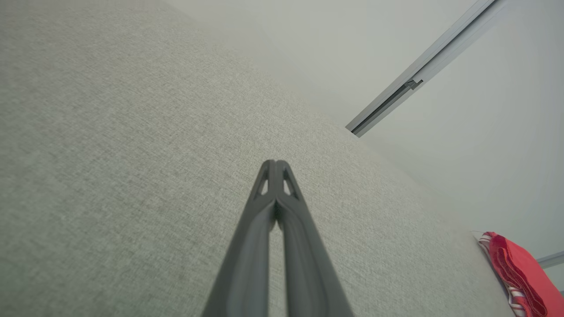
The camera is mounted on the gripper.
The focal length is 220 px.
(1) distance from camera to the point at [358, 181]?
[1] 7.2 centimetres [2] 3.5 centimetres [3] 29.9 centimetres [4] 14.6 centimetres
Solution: 3
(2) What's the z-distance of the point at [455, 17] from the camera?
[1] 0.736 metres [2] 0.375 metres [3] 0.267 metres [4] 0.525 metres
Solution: 4
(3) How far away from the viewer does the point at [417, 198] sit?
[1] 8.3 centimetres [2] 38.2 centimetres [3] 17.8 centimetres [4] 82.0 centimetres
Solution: 2
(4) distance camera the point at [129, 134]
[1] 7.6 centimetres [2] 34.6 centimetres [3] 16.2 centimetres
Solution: 3
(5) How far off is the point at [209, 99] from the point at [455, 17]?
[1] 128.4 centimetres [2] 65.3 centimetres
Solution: 2
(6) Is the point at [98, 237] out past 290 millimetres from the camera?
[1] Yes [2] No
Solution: 2
